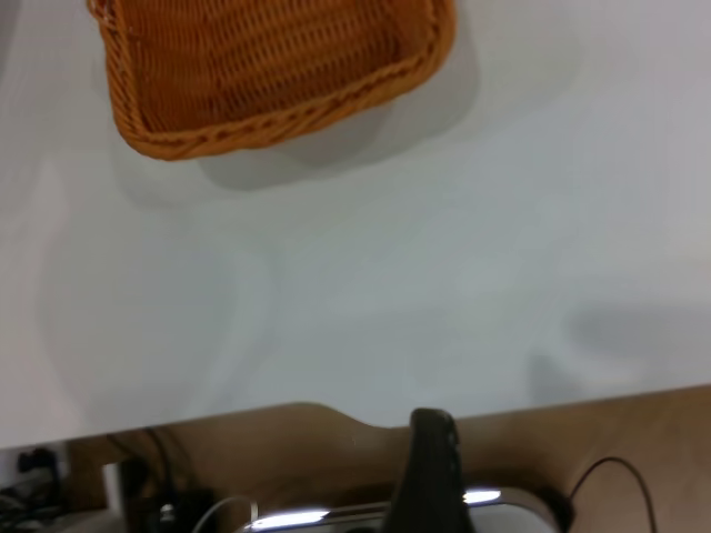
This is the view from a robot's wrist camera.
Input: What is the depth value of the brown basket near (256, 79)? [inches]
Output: 18.0 in
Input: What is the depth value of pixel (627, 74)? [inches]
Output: 16.0 in
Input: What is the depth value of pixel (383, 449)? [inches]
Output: 17.0 in
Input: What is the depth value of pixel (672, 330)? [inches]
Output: 15.3 in
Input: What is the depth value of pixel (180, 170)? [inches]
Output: 18.6 in
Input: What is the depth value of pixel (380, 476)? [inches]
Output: 17.1 in
